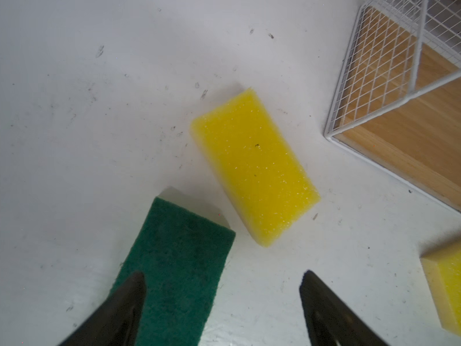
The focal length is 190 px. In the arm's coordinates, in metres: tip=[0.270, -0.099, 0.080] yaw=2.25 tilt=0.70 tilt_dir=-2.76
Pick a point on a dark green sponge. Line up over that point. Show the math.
Dark green sponge: at (179, 270)
Going straight down, the gripper lands at: (202, 256)
Gap right in the image ~ -0.016 m
Gap up in the image ~ -0.007 m
Image right, in the arm's axes = (cos(yaw), sin(yaw)) = (cos(2.25), sin(2.25)) = (-0.628, 0.778)
Image up, in the arm's axes = (-sin(yaw), cos(yaw)) = (-0.778, -0.628)
Move = gap right * image right + gap up * image up = -0.016 * (-0.628, 0.778) + (-0.007) * (-0.778, -0.628) = (0.015, -0.008) m
Goal = tip + move = (0.270, -0.099) + (0.015, -0.008) = (0.285, -0.107) m
Length of the move = sqrt(0.015**2 + (-0.008)**2) = 0.017 m
Already lined up (within 0.02 m)? 0.017 < 0.02, so yes
